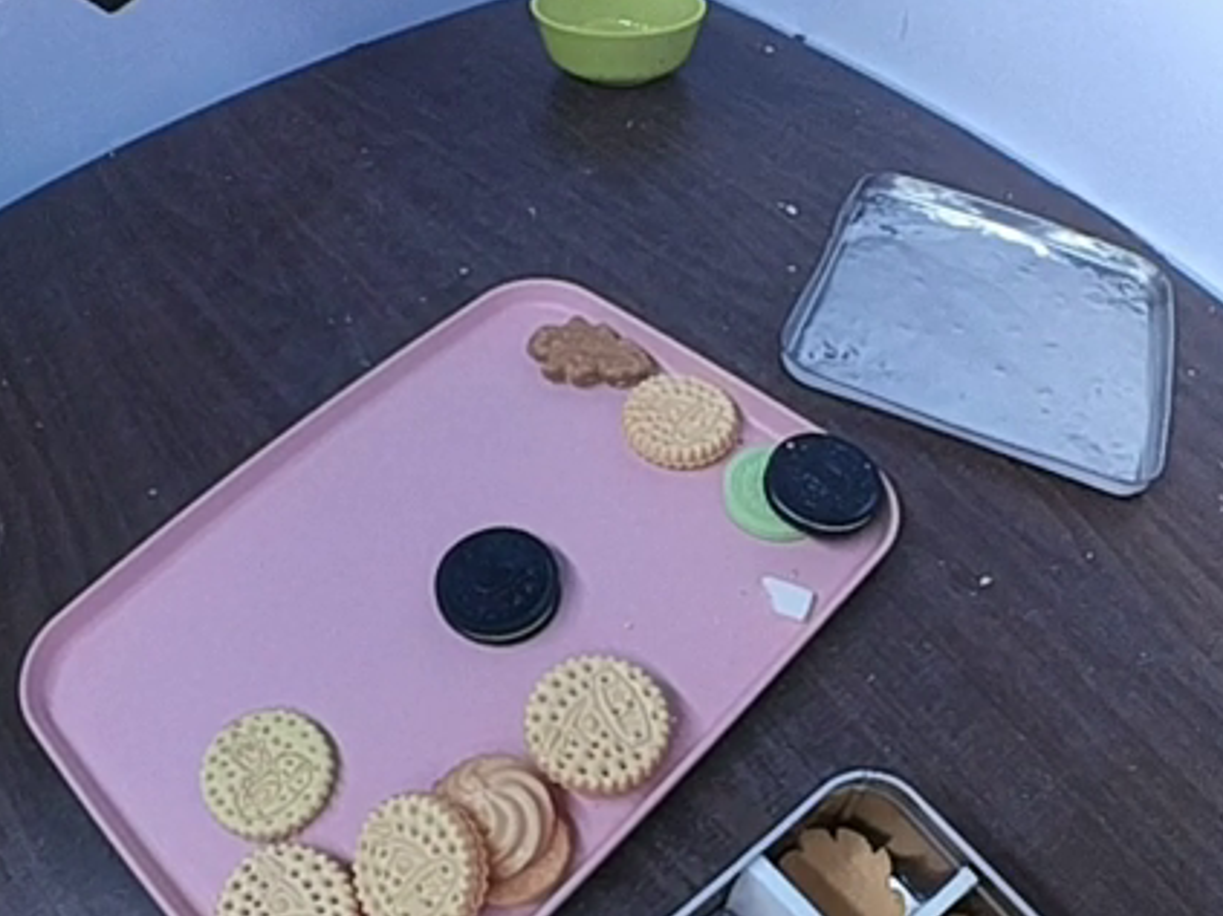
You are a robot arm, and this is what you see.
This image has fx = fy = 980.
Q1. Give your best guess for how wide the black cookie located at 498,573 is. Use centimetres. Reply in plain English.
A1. I'd put it at 4.6 centimetres.

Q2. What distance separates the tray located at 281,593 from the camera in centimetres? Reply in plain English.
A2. I'd estimate 36.4 centimetres.

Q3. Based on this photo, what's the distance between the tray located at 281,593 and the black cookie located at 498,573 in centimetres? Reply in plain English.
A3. Roughly 8.7 centimetres in a straight line.

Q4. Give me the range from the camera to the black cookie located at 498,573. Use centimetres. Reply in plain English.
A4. Maybe 35.7 centimetres.

